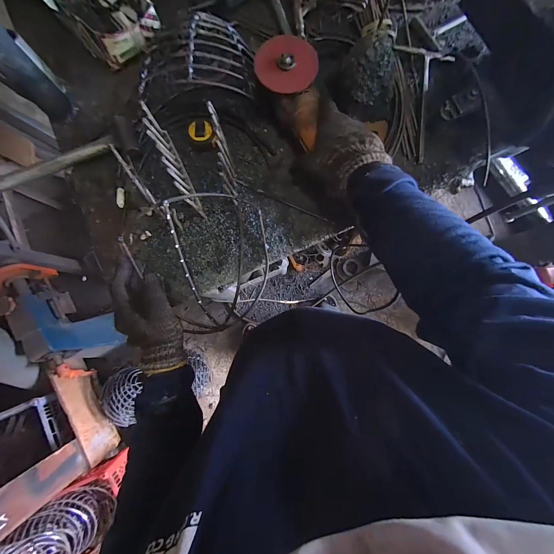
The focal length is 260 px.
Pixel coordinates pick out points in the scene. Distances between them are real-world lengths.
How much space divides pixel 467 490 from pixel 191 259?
1.410 feet

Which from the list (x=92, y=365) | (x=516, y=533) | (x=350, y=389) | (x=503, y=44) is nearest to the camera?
(x=516, y=533)

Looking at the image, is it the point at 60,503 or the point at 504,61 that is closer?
the point at 504,61

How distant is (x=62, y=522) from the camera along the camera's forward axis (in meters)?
0.946

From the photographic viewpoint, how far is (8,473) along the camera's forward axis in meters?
1.033

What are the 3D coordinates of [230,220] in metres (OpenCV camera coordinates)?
(-0.084, -0.102, 0.469)

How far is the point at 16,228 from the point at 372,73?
4.501 feet

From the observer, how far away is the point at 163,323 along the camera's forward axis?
1.174 feet

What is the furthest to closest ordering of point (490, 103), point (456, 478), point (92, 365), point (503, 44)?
point (92, 365) → point (490, 103) → point (503, 44) → point (456, 478)

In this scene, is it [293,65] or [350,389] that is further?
[293,65]

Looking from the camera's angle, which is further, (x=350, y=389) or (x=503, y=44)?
(x=503, y=44)

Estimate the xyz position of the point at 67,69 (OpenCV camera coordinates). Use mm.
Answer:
(-405, -401, 500)

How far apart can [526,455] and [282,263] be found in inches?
39.20

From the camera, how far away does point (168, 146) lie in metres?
0.421

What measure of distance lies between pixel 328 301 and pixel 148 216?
99.5 centimetres

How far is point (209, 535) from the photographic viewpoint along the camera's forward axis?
0.175 m

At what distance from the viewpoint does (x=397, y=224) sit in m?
0.325

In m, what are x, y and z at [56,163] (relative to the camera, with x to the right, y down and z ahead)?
(-0.402, -0.206, 0.473)

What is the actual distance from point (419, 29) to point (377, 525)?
2.432 feet

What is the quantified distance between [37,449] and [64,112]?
1354 mm

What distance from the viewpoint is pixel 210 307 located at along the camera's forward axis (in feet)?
4.646

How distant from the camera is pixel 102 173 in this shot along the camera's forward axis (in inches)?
18.56

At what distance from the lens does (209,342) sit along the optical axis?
4.344ft
